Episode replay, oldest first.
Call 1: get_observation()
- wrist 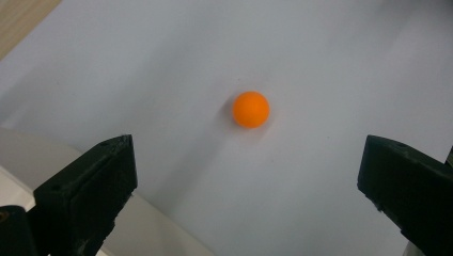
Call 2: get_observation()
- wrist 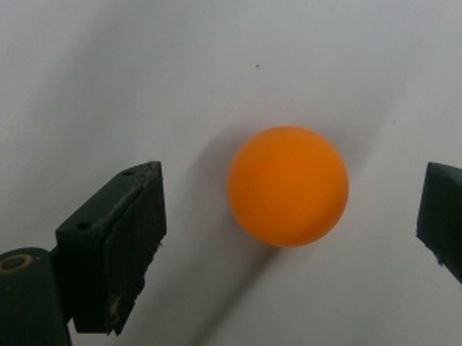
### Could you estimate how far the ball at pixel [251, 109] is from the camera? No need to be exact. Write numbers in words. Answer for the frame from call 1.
twenty-four centimetres

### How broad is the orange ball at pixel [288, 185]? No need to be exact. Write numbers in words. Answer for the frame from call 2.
four centimetres

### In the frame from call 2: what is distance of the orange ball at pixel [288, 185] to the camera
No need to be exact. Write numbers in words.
ten centimetres

